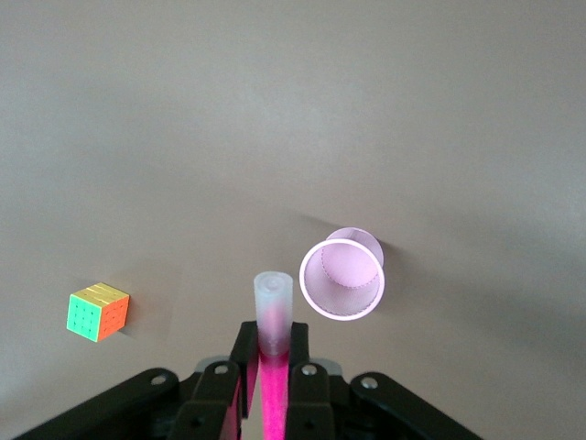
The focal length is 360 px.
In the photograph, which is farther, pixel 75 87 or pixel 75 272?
pixel 75 272

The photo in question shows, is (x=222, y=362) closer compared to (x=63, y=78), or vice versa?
(x=222, y=362)

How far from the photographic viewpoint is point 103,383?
62.4 centimetres

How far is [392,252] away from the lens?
0.451 meters

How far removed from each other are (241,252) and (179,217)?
0.360 ft

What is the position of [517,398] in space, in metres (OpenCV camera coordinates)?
(0.277, 0.217, 0.438)

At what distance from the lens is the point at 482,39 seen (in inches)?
15.26

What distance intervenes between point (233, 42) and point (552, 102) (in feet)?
1.257

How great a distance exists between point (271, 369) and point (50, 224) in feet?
1.971

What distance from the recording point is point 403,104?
42.0 cm

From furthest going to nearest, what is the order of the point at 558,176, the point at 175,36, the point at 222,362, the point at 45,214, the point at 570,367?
the point at 45,214, the point at 175,36, the point at 570,367, the point at 558,176, the point at 222,362

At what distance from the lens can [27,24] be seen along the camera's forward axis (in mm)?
547

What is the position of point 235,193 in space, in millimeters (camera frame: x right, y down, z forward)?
(-83, -42, 497)

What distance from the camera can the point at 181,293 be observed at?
54.8 centimetres

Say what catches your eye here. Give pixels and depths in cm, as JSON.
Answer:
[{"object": "small colour cube", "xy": [97, 313], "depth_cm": 52.3}]

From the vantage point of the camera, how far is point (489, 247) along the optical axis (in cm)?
41.9

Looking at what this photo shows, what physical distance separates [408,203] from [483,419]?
0.974 feet

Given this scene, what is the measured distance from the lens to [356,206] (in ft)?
1.490
